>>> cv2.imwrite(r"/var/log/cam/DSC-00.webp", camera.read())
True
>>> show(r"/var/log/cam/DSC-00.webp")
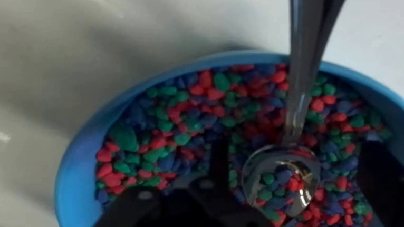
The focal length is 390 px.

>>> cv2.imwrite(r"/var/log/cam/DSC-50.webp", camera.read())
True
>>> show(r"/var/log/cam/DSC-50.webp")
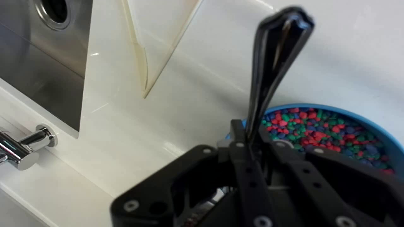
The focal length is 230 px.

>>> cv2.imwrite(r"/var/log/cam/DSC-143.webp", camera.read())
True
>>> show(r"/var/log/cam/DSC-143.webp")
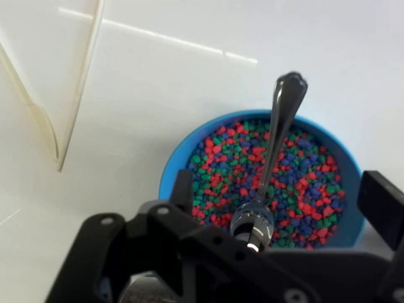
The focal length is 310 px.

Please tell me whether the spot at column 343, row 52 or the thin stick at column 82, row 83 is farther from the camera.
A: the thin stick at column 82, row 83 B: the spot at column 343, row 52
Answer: A
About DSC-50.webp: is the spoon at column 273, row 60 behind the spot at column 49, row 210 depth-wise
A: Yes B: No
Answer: B
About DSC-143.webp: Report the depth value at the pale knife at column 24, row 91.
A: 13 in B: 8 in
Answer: A
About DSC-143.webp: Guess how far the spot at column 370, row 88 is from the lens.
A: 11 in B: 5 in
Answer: A
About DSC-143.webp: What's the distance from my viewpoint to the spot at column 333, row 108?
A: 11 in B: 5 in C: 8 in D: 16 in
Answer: A
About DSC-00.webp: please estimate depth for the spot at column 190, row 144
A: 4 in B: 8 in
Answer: B
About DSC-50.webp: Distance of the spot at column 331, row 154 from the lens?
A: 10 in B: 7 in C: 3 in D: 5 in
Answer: D
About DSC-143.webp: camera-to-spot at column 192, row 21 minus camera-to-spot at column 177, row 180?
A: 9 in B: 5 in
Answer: B
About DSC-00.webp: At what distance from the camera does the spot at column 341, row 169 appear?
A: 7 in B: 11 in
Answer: A
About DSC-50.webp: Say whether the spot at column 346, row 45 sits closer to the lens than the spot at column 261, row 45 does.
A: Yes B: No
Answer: B
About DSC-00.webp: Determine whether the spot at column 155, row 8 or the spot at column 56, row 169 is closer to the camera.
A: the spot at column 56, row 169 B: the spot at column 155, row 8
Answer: B
